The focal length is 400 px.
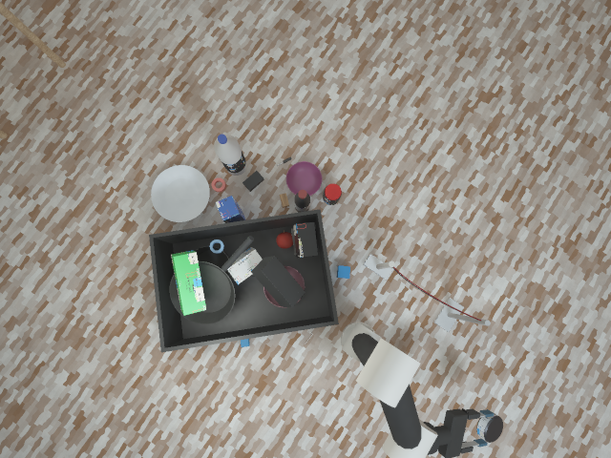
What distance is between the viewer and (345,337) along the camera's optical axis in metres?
1.540

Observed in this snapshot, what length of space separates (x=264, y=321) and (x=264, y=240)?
314 mm

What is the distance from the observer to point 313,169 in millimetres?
1642

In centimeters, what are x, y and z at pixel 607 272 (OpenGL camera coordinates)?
(121.4, -17.5, -162.4)

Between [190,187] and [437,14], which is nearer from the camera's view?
[190,187]

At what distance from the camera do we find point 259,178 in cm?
162.7

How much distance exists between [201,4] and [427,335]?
5.510 feet

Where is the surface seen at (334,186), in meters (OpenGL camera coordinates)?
(0.112, 0.163, -1.548)

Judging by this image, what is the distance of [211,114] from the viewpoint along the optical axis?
5.533ft

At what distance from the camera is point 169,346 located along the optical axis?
1.362 metres

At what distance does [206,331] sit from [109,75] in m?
1.142

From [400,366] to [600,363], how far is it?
1.189 meters

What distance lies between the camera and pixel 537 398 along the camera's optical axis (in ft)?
5.102

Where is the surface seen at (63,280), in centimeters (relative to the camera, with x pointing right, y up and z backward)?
(-95.1, -20.1, -158.7)

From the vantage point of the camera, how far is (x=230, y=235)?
5.307 feet

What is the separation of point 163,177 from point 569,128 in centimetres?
170.0

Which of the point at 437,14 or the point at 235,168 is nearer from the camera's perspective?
the point at 235,168

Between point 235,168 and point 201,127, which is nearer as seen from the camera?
point 235,168

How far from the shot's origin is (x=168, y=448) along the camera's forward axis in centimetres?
151.1

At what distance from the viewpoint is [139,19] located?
68.42 inches

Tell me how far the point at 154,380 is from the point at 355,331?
31.13 inches
